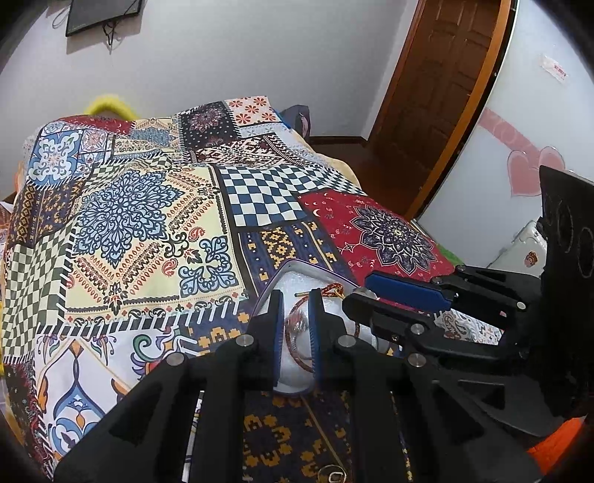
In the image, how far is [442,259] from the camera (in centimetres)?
25.4

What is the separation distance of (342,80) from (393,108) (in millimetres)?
517

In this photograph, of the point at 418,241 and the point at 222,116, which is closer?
the point at 418,241

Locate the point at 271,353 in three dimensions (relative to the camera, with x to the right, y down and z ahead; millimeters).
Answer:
(-10, 41, 75)

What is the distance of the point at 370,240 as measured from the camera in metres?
0.240

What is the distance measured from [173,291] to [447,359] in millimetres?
190

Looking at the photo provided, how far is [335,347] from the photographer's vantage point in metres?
0.076

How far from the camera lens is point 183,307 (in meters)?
0.159

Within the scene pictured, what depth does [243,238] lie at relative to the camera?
216mm

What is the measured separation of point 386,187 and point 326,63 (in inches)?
40.66

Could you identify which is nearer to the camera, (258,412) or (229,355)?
(229,355)

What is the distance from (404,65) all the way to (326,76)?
0.733 m

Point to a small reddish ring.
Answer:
(295, 322)

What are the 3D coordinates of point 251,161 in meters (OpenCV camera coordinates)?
(-0.092, -0.155, 0.428)

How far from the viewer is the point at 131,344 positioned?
0.121 meters

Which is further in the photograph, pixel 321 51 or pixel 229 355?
pixel 321 51

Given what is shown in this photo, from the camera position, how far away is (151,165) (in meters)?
0.329

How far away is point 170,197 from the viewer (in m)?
0.208
